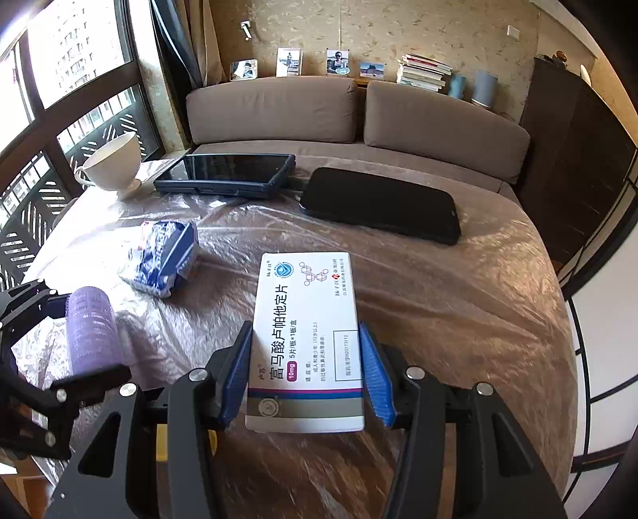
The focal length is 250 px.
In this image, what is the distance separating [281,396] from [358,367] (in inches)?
1.37

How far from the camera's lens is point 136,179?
0.260 metres

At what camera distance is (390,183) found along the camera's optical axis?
21.9 cm

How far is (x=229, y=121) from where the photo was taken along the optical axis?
3.567 feet

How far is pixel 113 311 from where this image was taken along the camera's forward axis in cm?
13.4

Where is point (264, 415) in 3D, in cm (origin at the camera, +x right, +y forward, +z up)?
(-1.8, 8.8, -6.0)

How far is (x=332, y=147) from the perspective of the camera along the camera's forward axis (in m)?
1.091

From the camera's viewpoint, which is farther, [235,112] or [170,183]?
[235,112]

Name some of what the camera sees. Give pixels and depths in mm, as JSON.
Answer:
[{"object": "white medicine box", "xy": [306, 339], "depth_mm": 106}, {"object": "brown sofa", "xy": [359, 116], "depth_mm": 1031}]

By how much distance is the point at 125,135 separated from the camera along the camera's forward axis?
0.749ft

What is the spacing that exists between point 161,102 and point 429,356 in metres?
1.556

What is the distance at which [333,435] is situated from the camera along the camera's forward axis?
10.9 centimetres

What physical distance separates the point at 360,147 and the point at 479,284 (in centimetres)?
112.5

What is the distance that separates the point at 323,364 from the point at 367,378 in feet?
0.065

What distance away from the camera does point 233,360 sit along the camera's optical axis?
3.38 inches

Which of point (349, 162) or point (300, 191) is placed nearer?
point (300, 191)

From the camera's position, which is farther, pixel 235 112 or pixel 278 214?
pixel 235 112

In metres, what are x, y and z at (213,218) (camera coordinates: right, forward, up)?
(-0.085, 0.206, 0.046)
